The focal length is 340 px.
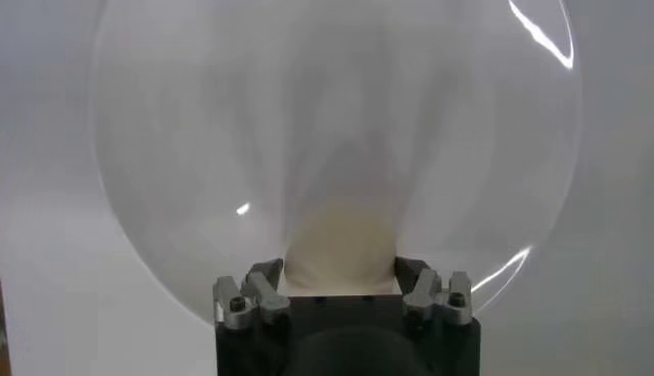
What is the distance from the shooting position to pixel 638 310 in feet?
0.936

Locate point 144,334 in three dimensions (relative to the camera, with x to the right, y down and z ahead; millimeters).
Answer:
(-135, 103, 244)

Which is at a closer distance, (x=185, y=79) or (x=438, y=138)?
(x=185, y=79)

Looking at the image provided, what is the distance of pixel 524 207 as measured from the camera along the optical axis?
0.256m

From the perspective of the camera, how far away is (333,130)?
0.237 metres

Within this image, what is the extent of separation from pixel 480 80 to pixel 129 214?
0.259m

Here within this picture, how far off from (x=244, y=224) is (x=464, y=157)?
0.549ft

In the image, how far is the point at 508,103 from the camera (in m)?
0.242

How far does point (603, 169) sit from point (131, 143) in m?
0.346

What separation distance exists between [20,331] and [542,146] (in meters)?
0.397

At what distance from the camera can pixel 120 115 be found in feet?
0.676

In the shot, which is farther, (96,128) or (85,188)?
(85,188)

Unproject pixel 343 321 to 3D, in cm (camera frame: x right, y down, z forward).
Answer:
(0.7, 5.7, 15.0)

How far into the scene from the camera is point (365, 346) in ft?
0.419

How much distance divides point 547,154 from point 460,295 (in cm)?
15.3

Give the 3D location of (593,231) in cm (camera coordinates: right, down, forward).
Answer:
(21.4, 3.0, 27.0)

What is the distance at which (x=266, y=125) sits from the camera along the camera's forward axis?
0.231 metres

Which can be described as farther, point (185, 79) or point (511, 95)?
point (511, 95)

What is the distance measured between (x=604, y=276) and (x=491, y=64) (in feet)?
0.661

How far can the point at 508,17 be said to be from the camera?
0.227 metres

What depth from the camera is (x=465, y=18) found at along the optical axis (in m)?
0.229
